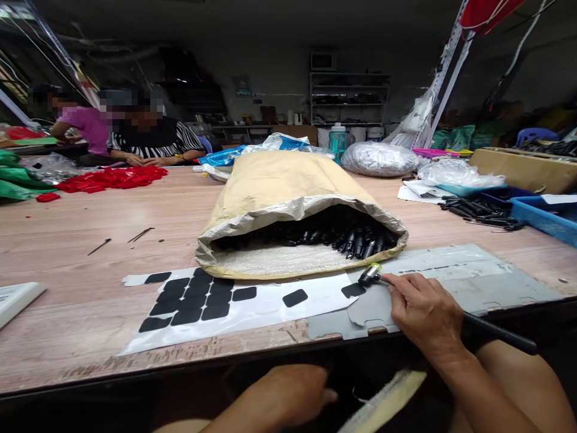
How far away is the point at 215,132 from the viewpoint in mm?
3910

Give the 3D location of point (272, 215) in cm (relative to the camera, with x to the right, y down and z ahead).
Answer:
(-3.4, -0.2, 43.2)

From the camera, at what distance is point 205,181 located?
97.6 cm

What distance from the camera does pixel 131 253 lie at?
1.662 ft

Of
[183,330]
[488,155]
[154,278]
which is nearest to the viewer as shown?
[183,330]

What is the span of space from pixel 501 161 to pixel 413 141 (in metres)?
0.74

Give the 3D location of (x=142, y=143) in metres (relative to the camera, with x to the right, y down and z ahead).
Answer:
(-0.890, -0.604, 1.323)

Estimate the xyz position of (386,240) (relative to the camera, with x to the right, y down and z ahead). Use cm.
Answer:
(22.5, 7.3, 39.9)

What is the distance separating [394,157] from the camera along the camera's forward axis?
79.8 centimetres

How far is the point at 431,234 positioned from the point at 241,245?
491 mm

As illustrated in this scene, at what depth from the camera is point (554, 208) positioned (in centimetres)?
42.6

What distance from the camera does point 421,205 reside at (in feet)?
1.95

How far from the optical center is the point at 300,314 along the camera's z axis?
298 mm

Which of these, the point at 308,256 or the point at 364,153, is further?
the point at 364,153

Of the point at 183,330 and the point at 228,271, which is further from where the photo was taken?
the point at 228,271

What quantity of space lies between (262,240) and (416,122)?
1.30m

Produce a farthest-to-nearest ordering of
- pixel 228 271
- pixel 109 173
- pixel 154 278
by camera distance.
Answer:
pixel 109 173 > pixel 154 278 > pixel 228 271

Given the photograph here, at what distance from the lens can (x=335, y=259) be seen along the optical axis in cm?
39.7

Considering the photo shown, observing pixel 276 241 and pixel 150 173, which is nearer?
pixel 276 241

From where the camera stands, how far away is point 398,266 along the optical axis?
0.36m

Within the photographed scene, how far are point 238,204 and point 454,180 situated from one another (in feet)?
2.46

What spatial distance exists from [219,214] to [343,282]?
342mm

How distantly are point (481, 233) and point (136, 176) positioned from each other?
137.7 cm
